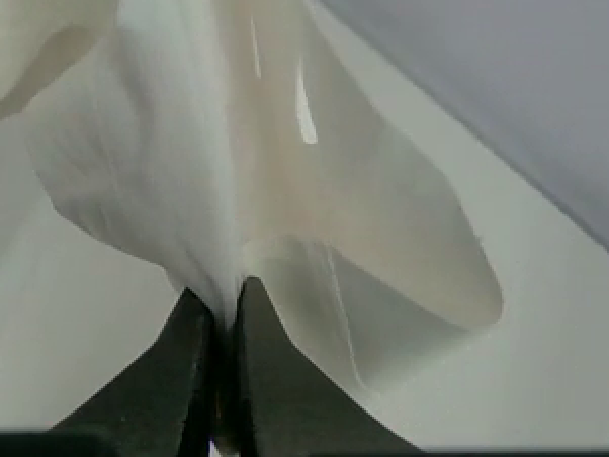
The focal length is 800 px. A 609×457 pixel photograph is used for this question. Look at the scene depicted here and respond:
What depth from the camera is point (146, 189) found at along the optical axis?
0.13 metres

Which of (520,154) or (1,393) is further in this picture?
(520,154)

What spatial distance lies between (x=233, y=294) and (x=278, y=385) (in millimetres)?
38

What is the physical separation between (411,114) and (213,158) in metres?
0.51

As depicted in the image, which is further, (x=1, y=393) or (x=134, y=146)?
(x=1, y=393)

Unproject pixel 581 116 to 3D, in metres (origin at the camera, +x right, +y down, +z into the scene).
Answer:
(0.201, -0.083, 0.597)

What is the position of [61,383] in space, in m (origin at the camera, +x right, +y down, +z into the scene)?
(-0.129, 0.082, 0.414)

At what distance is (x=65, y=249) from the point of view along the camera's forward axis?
438mm

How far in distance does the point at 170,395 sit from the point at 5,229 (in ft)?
1.19

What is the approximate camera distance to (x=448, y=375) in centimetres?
56.8

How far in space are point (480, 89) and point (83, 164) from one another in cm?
51.1

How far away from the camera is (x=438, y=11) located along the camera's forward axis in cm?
56.4

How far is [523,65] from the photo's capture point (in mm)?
578

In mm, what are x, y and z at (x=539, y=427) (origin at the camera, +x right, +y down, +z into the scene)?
(170, 145, 603)

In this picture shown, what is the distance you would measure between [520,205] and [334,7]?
22.6 cm

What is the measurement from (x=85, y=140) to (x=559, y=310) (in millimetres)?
581

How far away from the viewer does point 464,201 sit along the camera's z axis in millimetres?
630

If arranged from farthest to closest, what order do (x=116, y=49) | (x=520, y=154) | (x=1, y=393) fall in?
(x=520, y=154) → (x=1, y=393) → (x=116, y=49)

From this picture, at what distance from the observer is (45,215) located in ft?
1.43

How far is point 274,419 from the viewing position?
84 mm

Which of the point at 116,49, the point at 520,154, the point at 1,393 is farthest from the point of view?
the point at 520,154

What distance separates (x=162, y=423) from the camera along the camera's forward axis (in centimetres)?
8.2
